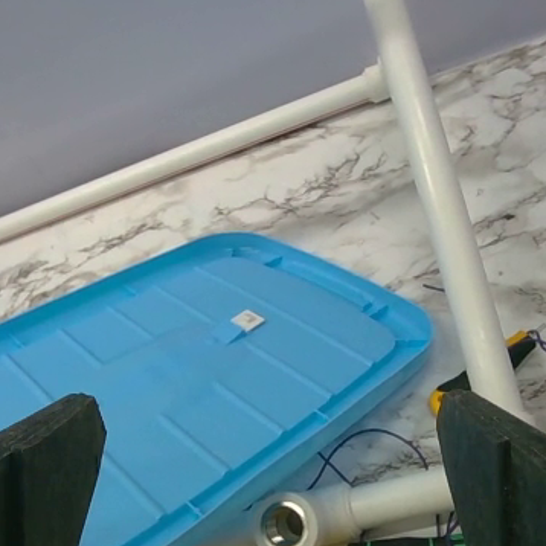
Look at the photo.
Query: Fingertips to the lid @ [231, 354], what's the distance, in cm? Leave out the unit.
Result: 25.6
